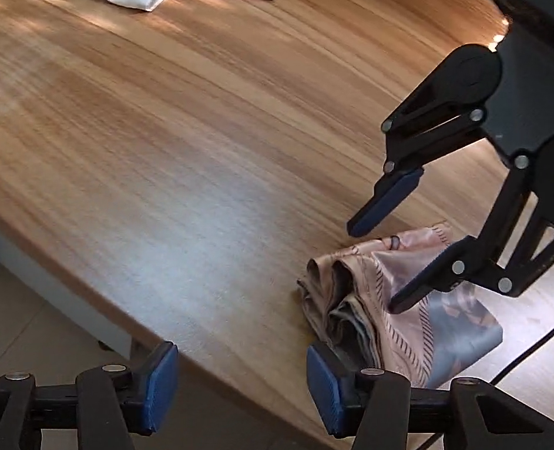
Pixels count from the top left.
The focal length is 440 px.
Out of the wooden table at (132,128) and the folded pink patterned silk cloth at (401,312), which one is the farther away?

That's the wooden table.

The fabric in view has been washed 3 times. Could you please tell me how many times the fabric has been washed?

The fabric has been washed 3 times.

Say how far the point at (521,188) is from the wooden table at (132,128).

Somewhere around 244 mm.

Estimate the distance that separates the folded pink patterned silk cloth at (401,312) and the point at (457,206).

About 171 mm apart.

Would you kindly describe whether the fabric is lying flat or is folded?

The fabric is folded and bunched up rather than lying flat.

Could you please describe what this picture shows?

The picture shows black robotic grippers with blue-grey tips around a bunched pink and grey piece of fabric near the edge of a wood-grain table.

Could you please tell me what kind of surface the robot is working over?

It is working over a tabletop with a brown wood-grain finish.

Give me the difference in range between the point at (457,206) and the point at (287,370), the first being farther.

132 mm more distance.

